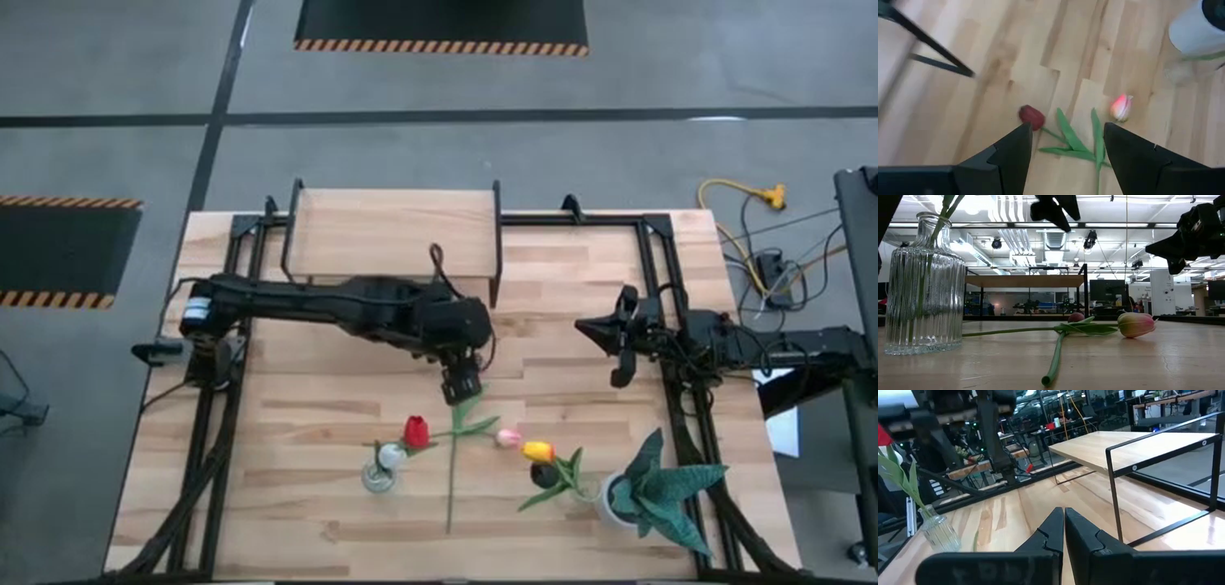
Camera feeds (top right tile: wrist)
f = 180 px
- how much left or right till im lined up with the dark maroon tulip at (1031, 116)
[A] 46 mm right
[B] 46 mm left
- B
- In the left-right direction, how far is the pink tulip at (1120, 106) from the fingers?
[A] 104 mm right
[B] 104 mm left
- A
